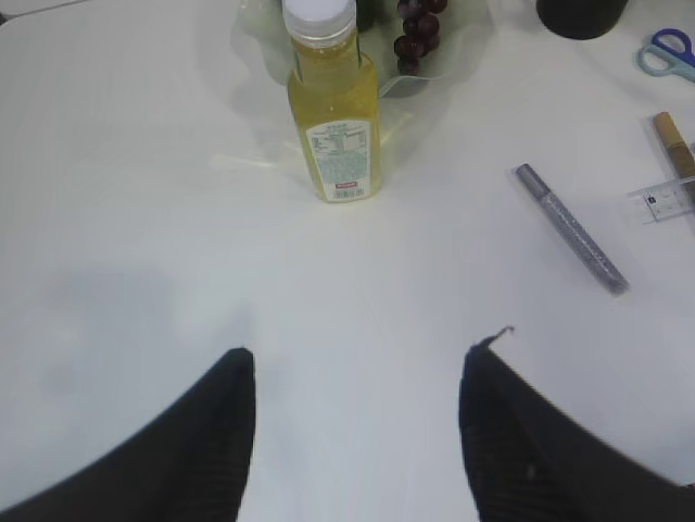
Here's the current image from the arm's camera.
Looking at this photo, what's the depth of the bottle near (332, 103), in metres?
0.335 metres
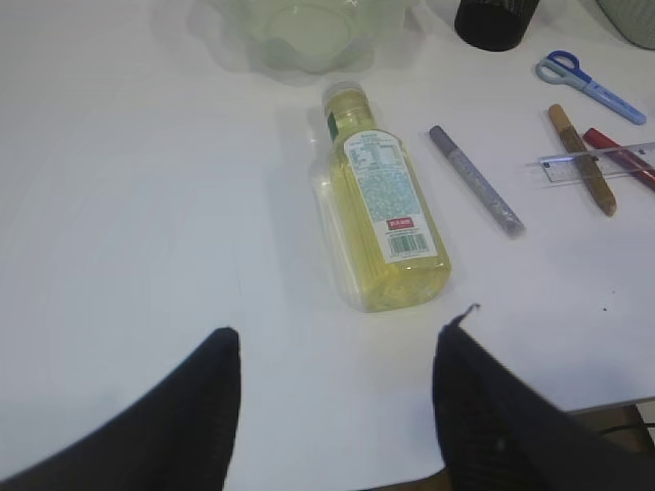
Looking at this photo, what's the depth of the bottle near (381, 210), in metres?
0.354 metres
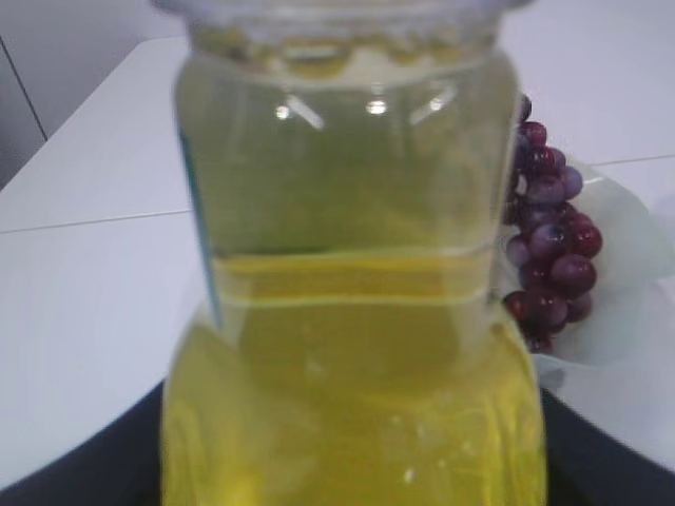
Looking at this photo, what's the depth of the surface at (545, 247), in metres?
0.249 metres
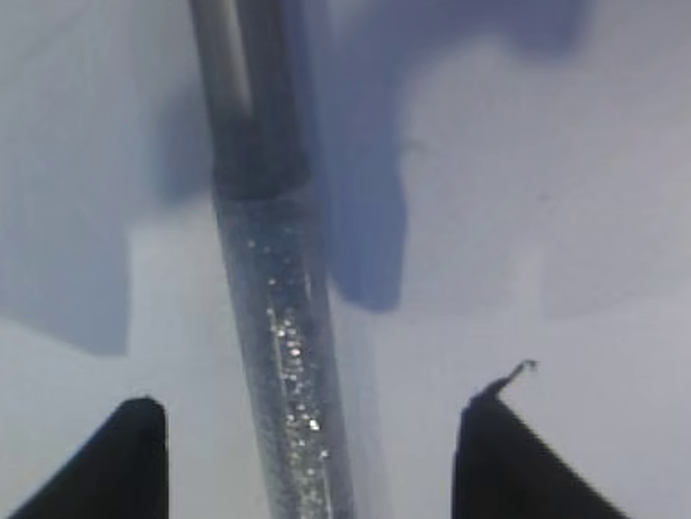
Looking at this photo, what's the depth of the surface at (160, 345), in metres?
0.140 metres
